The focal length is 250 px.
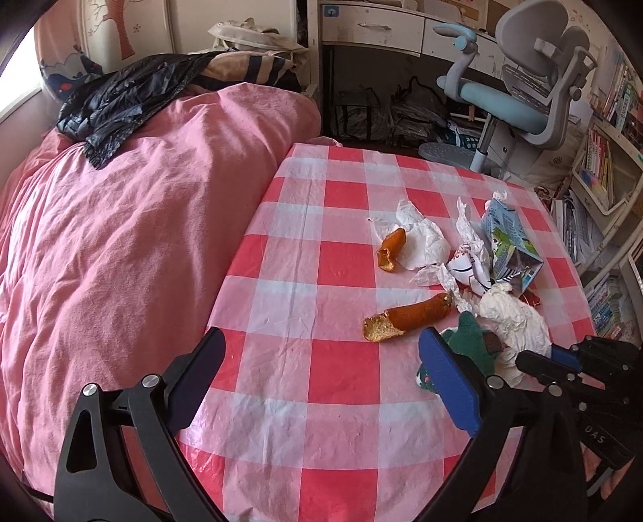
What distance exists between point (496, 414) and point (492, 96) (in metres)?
0.771

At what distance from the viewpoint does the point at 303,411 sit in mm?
161

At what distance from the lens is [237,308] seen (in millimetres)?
211

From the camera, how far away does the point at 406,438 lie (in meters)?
0.146

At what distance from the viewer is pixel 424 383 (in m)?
0.168

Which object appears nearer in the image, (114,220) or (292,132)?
(114,220)

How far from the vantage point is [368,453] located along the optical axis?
140mm

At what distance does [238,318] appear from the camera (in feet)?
0.675

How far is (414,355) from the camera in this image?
0.621 feet

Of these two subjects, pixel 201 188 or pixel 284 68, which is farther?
pixel 284 68

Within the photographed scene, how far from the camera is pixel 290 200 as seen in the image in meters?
0.299

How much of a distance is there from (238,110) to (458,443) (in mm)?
557

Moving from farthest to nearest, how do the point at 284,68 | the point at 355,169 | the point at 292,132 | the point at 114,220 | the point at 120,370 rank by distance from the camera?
the point at 284,68 > the point at 292,132 > the point at 355,169 > the point at 114,220 > the point at 120,370

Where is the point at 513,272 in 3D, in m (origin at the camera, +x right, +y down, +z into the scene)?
(0.191, 0.011, 0.189)

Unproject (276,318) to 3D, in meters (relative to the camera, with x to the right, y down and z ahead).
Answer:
(-0.037, 0.050, 0.209)

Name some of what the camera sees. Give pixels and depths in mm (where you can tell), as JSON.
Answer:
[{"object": "black jacket", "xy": [133, 92]}, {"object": "desk chair", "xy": [519, 88]}, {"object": "red-checked table", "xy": [322, 361], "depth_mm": 187}, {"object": "orange peel", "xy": [406, 317], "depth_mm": 194}, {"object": "pink duvet", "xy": [141, 221], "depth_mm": 206}, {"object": "smaller peel", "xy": [391, 251], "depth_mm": 237}]

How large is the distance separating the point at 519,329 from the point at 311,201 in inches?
10.64

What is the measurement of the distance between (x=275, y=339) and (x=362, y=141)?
1.305 meters
